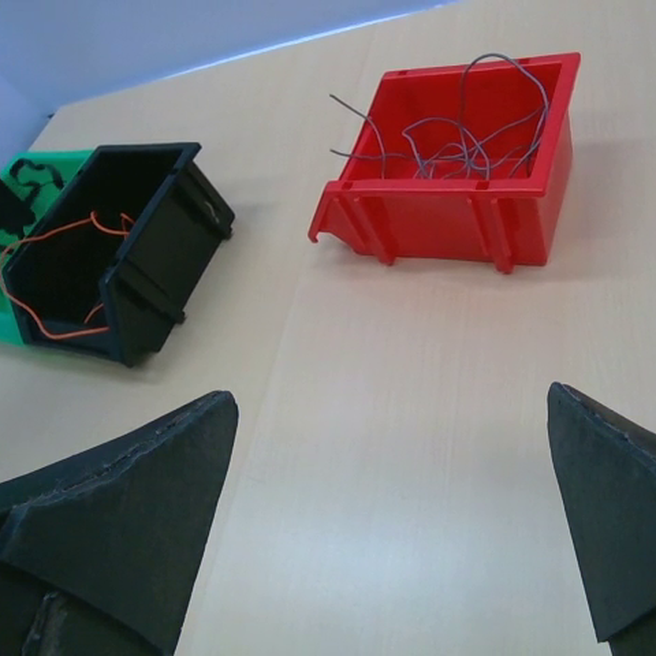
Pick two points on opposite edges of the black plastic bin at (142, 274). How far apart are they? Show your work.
Actual size ≈ 17.9 cm
Edge pixels: (51, 346), (194, 164)
Size in the image = √((194 - 51)² + (346 - 164)²) = 231 px
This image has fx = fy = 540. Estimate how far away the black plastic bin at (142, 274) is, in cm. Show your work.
Depth = focal length × actual size / size in the image = 540 × 17.9 / 231 = 41.8 cm
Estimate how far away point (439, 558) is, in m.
0.277
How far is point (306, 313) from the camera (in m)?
0.399
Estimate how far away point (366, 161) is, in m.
0.410
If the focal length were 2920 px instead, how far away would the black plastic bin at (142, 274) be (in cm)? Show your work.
Depth = focal length × actual size / size in the image = 2920 × 17.9 / 231 = 226.3 cm
